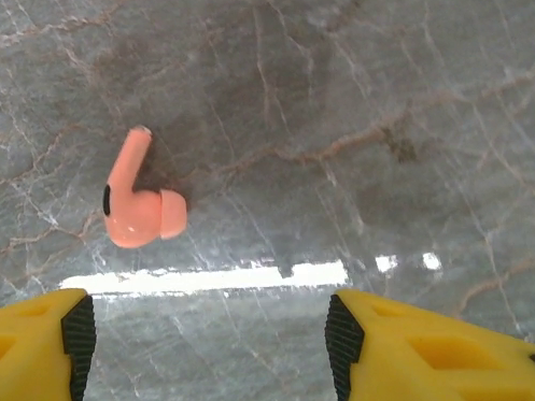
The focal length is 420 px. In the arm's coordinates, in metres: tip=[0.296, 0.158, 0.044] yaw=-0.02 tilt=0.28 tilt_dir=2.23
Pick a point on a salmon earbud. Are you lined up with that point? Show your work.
Salmon earbud: pixel (138, 217)
Going straight down, the gripper lands at: (228, 247)
Offset right in the picture ≈ -0.022 m
Offset up in the picture ≈ 0.014 m
Picture right, in the arm's axes = (cos(yaw), sin(yaw)) = (cos(-0.02), sin(-0.02)) = (1.000, -0.020)
Picture up, in the arm's axes = (-sin(yaw), cos(yaw)) = (0.020, 1.000)
Move = offset right × picture right + offset up × picture up = -0.022 × (1.000, -0.020) + 0.014 × (0.020, 1.000) = (-0.022, 0.014) m
Goal = tip + move = (0.296, 0.158) + (-0.022, 0.014) = (0.274, 0.172) m
Length of the move = √((-0.022)² + 0.014²) = 0.026 m
Lined up (within 0.02 m)? 0.026 ≥ 0.02, so no
